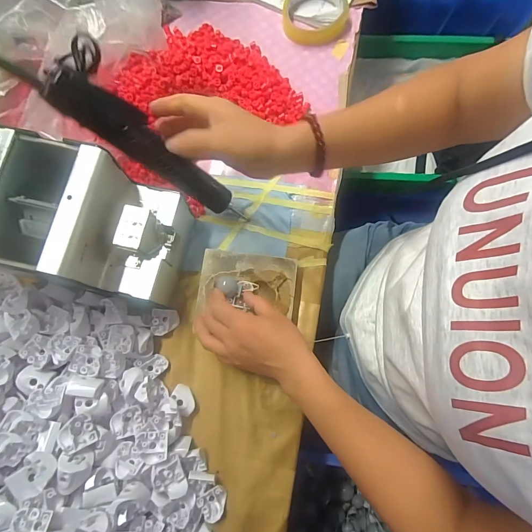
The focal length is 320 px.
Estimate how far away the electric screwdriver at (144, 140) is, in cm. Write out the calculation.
Opposite edges: (43, 82), (241, 214)
Physical size across the line of sight ≈ 25.8 cm
Size in the image = √((241 − 43)² + (214 − 82)²) = 238 px
Distance = focal length × physical size ÷ size in the image = 320 × 25.8 ÷ 238 = 34.7 cm
